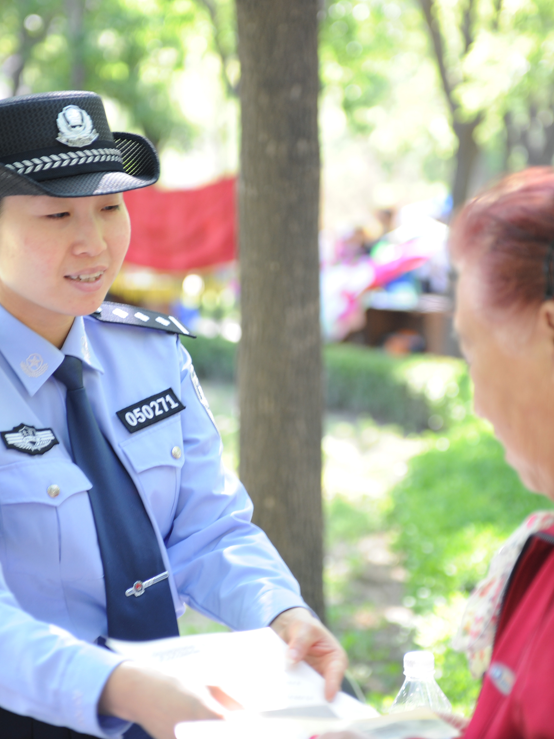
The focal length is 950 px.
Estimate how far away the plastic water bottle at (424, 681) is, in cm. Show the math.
Opposite edges: (388, 710), (452, 710)
Real span ~ 14.5 cm
Span in pixels = 452 - 388 = 64 px
Depth = focal length * real span / span in pixels = 950 * 14.5 / 64 = 215.2 cm
